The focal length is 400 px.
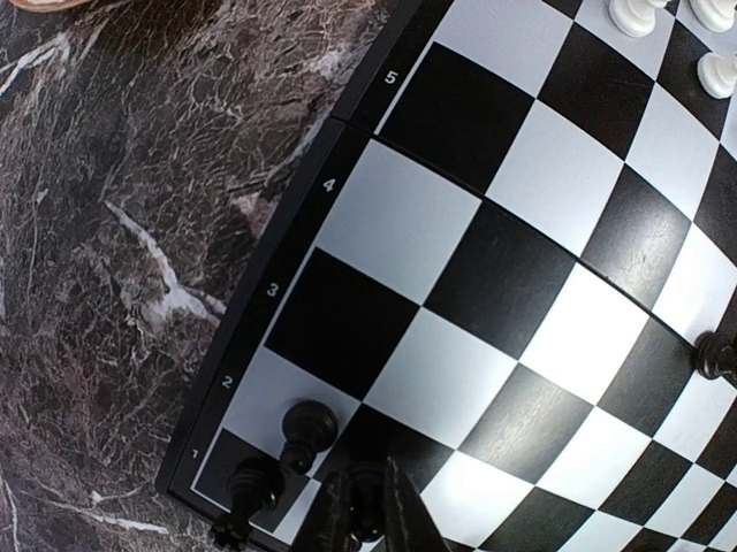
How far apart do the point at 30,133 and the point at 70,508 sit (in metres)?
0.188

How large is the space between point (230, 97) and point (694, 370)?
178 millimetres

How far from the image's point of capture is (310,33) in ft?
0.361

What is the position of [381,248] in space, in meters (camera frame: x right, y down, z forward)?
(0.006, -0.007, 0.101)

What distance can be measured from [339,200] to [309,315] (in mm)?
31

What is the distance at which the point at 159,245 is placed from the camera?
0.403 feet

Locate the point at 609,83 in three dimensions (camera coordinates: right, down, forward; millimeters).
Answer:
(72, -56, 89)

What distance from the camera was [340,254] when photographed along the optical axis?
0.334 ft

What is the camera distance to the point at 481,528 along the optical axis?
10.8 centimetres

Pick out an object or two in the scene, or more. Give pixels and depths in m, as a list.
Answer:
- board (392,219): 0.099 m

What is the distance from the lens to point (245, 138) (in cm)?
11.6

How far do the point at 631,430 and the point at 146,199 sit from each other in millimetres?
179

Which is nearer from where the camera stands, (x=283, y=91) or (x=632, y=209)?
(x=632, y=209)

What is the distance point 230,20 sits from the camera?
0.364 feet

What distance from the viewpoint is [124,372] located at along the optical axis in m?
0.131

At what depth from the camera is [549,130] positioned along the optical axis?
0.093 m

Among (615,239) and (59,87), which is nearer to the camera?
(615,239)
